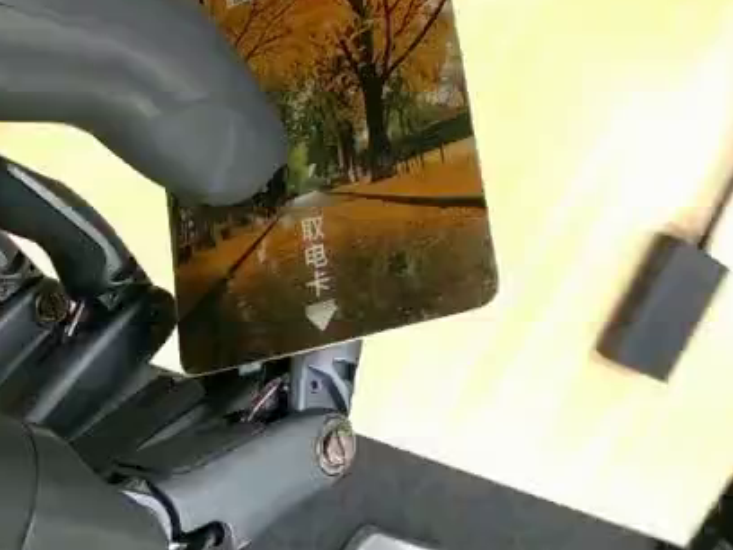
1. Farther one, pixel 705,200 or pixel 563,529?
pixel 563,529
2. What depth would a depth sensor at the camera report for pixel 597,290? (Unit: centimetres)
about 39.8 centimeters
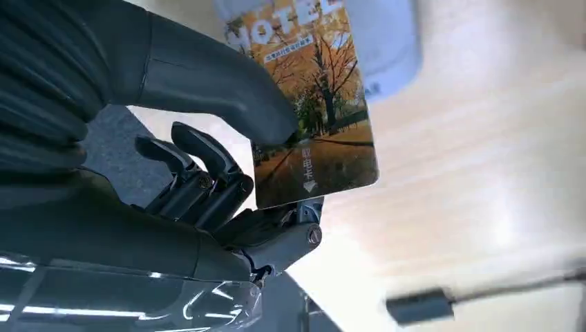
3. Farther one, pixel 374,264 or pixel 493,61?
pixel 374,264
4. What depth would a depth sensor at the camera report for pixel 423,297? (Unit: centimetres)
about 35.1 centimeters
